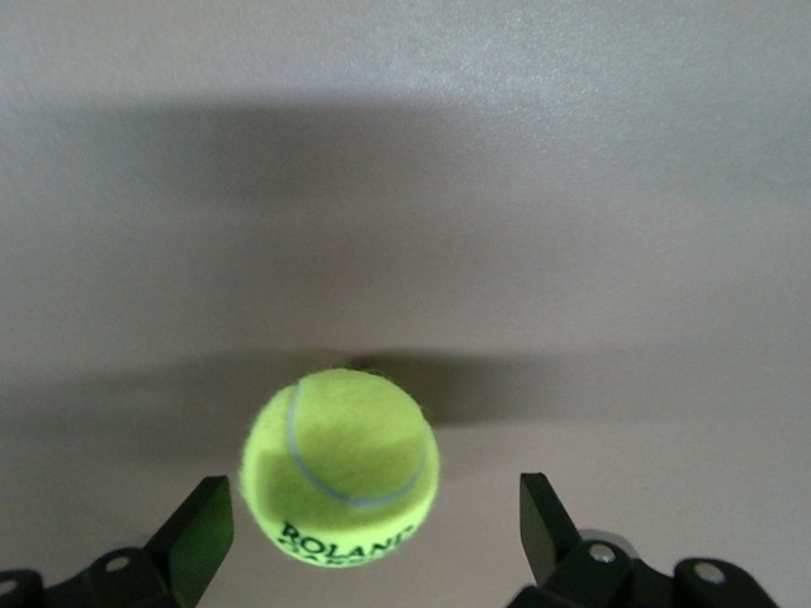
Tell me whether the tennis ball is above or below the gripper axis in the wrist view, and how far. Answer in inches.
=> Offset is 0.5 in up.
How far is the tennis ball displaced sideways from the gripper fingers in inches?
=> 0.4 in to the left.
